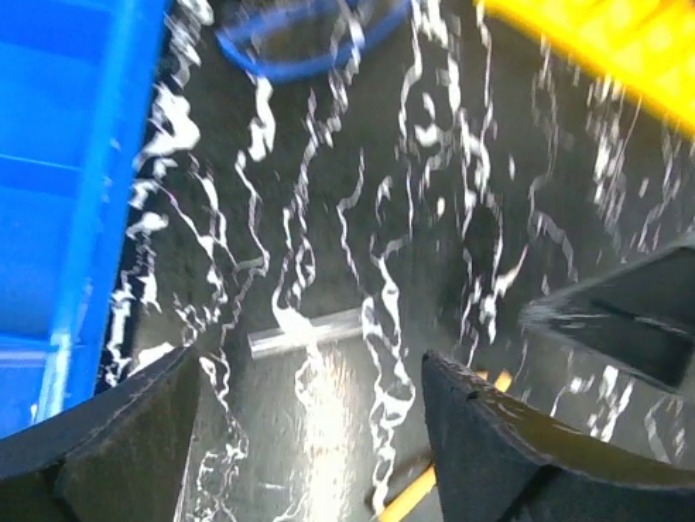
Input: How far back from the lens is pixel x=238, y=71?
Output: approximately 0.342 metres
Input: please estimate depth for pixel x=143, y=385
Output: approximately 0.107 metres
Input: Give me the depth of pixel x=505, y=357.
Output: approximately 0.357 metres
